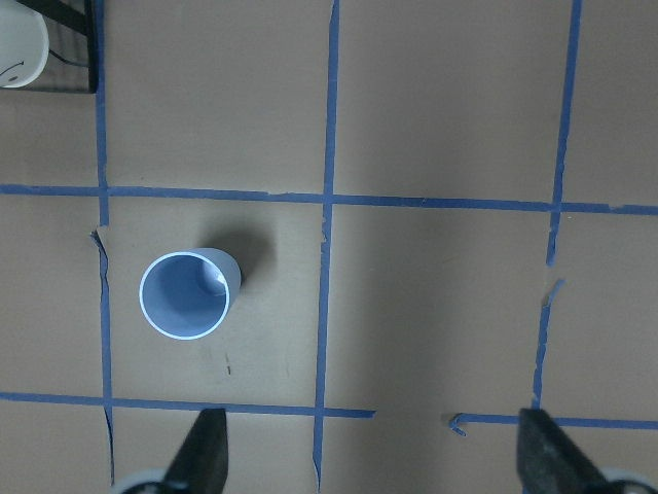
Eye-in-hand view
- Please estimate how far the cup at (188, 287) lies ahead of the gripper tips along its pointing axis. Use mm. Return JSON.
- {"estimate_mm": 353}
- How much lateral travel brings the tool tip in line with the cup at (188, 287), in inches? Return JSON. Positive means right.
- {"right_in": -6.6}
